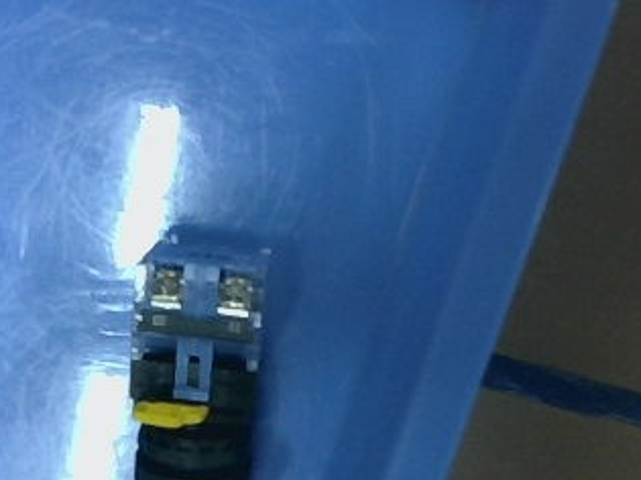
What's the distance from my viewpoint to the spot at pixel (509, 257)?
207 mm.

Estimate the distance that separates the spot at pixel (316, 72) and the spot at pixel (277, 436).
89 mm.

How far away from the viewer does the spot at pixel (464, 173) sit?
215 mm.

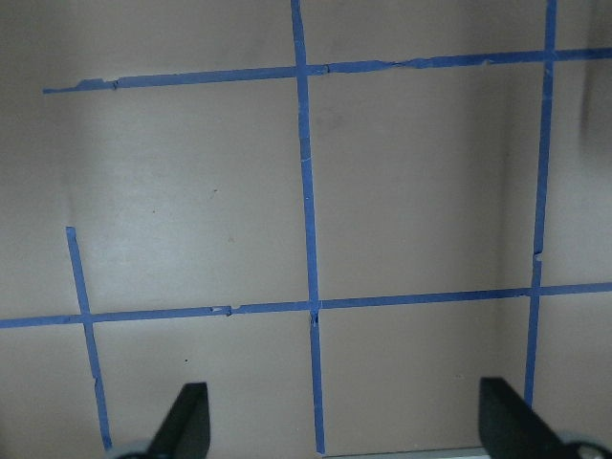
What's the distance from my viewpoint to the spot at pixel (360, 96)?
430 mm.

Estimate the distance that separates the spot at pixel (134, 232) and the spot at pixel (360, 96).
269 mm.

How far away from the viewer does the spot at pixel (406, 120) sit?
436 mm.

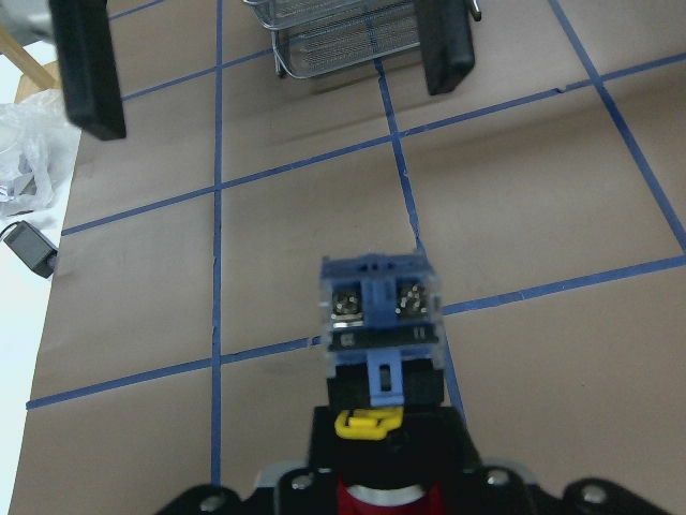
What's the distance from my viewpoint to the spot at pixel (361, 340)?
130 mm.

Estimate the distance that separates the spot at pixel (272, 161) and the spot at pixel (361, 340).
548 mm.

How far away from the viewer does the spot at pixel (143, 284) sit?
611 mm.

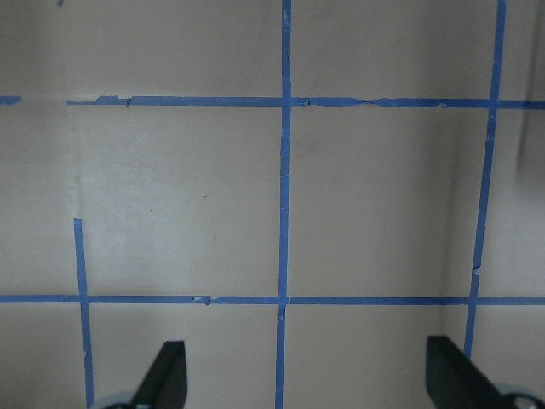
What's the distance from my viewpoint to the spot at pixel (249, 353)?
504 mm.

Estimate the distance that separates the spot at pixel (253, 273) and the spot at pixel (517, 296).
334 mm.

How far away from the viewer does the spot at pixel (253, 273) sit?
485 mm.

